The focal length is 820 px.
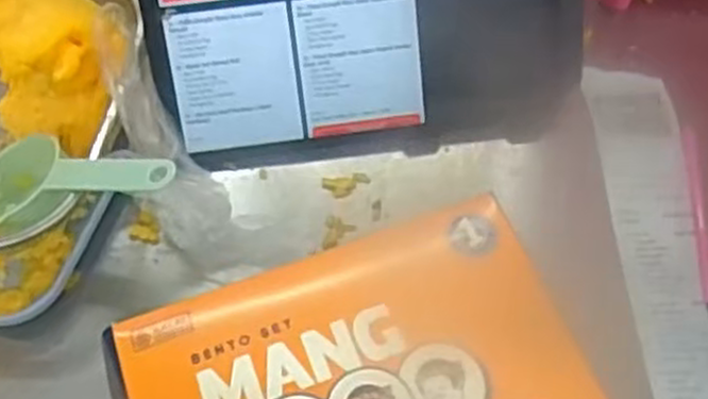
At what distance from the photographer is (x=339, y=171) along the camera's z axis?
0.528 metres

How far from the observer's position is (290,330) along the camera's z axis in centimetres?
42.2

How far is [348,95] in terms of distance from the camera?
0.513 m

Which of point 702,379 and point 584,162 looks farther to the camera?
point 584,162

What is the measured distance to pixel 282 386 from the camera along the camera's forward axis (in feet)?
1.330

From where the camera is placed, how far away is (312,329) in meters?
0.422

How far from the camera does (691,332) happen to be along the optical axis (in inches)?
18.21

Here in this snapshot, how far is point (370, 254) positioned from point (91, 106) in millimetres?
199

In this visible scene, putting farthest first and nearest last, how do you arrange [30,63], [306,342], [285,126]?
[285,126]
[30,63]
[306,342]

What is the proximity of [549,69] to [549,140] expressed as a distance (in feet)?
0.150

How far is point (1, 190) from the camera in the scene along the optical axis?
490 millimetres

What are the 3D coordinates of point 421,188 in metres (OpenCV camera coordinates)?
(0.042, -0.007, 0.515)

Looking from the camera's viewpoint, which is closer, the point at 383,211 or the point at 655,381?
the point at 655,381

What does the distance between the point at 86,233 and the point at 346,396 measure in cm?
18.9

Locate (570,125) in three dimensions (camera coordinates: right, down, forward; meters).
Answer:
(0.139, -0.048, 0.531)

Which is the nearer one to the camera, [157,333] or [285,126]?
[157,333]

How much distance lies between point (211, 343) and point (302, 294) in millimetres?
54

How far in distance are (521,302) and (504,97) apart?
0.150 metres

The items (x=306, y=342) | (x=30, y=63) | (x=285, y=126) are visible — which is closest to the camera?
(x=306, y=342)

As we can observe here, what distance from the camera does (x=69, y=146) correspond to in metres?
0.519

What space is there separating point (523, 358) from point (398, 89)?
7.40 inches

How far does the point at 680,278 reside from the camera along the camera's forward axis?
1.567 ft

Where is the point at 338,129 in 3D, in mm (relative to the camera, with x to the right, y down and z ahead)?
(-10, -45, 520)
